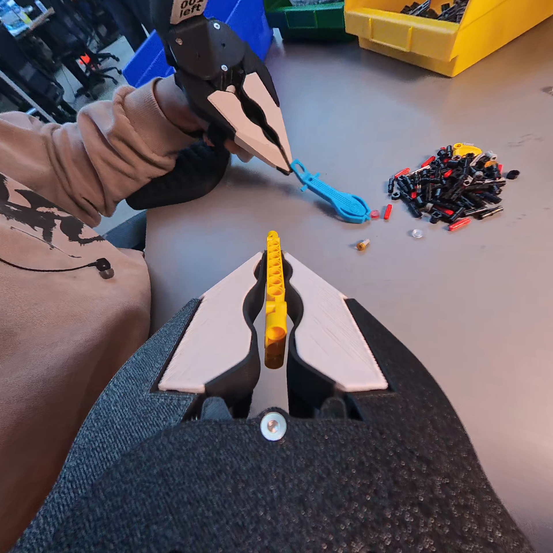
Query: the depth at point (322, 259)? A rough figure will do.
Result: 23 cm.
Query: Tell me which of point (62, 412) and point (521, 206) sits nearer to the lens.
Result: Point (62, 412).
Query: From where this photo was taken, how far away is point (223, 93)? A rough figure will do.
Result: 23 cm.
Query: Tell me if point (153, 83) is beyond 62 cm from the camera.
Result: No.
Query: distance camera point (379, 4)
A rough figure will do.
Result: 35 cm.
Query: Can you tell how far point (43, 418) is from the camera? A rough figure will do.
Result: 15 cm.
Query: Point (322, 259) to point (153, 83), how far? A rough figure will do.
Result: 29 cm.
